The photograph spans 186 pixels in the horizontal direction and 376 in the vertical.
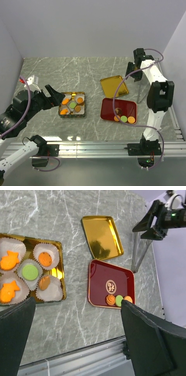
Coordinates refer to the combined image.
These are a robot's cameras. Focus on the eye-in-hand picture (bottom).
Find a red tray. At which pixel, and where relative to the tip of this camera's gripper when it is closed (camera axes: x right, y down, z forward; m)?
[115,273], offset (0.105, -0.057, 0.473)

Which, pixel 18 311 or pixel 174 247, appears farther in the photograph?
pixel 174 247

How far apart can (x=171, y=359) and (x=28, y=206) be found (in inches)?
20.19

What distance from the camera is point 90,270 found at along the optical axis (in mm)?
544

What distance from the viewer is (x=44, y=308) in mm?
422

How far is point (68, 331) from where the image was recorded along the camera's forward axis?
0.456 metres

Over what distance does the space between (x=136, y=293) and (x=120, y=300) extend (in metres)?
0.130

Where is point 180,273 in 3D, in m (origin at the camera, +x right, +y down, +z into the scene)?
(0.444, -0.046, 0.796)

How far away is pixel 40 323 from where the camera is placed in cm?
40.9

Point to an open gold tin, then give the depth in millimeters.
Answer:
(29, 241), 395 millimeters

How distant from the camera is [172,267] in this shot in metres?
0.825

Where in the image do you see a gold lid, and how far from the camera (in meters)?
(101, 236), 0.614 meters

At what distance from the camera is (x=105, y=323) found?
1.807ft

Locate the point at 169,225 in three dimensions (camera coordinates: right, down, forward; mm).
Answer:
(247, -186, 506)

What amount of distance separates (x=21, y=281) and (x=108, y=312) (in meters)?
0.329

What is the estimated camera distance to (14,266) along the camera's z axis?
369 millimetres

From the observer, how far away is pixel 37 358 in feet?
1.276

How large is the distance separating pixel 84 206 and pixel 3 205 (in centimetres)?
29.9

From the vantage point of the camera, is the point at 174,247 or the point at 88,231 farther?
the point at 174,247

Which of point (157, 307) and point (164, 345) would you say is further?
point (157, 307)
